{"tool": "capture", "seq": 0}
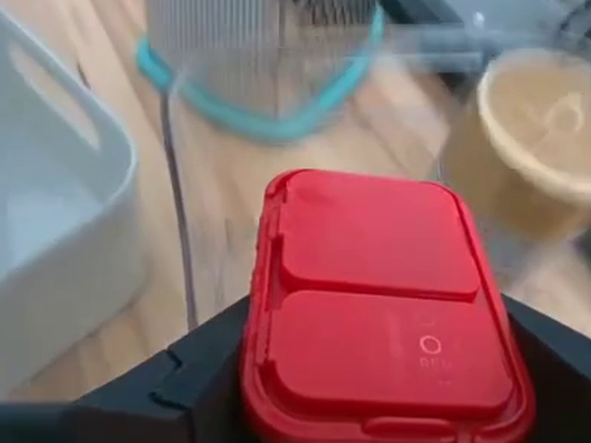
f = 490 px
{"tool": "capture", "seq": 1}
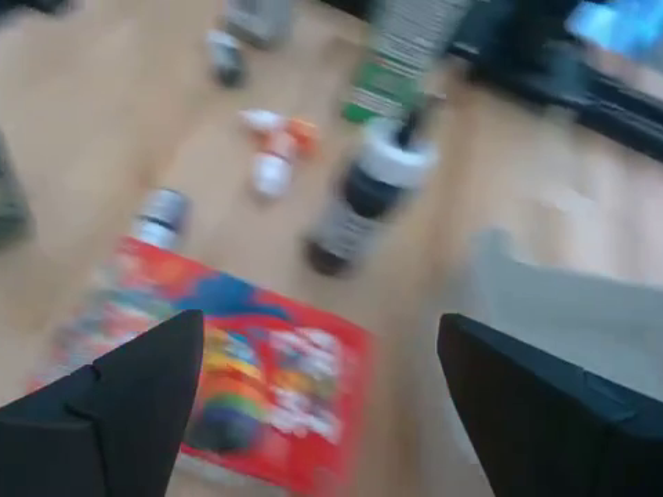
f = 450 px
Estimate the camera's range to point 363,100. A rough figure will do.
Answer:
Measured from the camera, point 363,100 is 32 cm away.
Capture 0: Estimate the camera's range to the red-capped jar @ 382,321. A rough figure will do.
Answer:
The distance between the camera and the red-capped jar @ 382,321 comes out to 8 cm.
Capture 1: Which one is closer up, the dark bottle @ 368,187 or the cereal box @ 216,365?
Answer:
Of the cereal box @ 216,365 and the dark bottle @ 368,187, the one nearer the lens is the cereal box.
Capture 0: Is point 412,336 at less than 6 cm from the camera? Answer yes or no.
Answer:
No
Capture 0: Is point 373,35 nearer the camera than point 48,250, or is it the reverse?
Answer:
Of point 373,35 and point 48,250, the lower depth value goes to point 48,250.
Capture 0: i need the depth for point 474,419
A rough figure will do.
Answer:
Point 474,419 sits 7 cm from the camera.
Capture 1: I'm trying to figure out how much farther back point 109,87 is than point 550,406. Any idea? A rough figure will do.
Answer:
Along the optical axis, point 109,87 is offset behind point 550,406 by 21 cm.
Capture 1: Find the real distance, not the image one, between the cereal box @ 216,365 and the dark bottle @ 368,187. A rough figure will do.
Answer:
A straight line from the cereal box @ 216,365 to the dark bottle @ 368,187 would be 10 cm long.
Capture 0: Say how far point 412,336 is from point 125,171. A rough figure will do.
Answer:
Point 125,171 lies at a distance from point 412,336 of about 13 cm.
